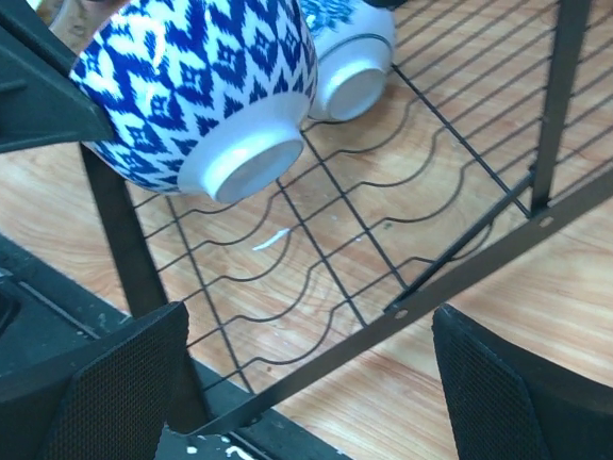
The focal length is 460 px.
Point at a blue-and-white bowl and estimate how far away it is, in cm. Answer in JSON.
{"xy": [197, 68], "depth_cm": 15.9}
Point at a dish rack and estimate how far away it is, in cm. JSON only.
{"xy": [554, 95], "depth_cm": 16.3}
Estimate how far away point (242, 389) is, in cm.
33.2
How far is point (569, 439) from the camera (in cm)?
6.6
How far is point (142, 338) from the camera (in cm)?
11.3
